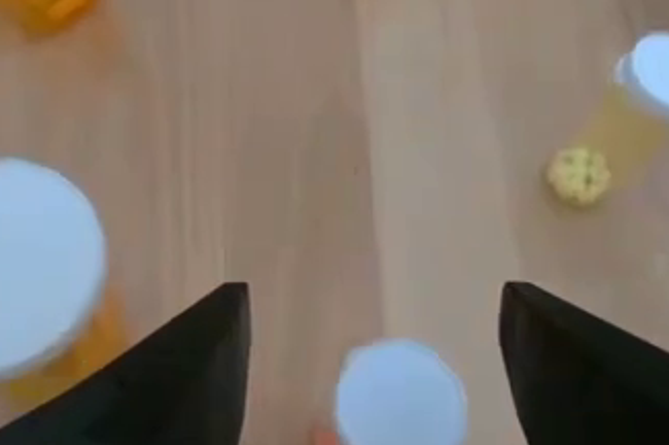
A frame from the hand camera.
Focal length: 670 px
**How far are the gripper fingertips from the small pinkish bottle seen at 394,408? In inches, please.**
About 1.2 inches.

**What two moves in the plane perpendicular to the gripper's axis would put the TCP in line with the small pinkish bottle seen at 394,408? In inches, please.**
The in-plane displacement from the gripper axis to the small pinkish bottle seen at 394,408 amounts to 0.2 inches right and 1.1 inches down.

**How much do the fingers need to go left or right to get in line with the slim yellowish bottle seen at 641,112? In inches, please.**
3.1 inches right to line up with the slim yellowish bottle seen at 641,112.

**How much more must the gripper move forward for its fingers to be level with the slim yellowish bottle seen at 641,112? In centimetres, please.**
Estimated 7.9 centimetres.

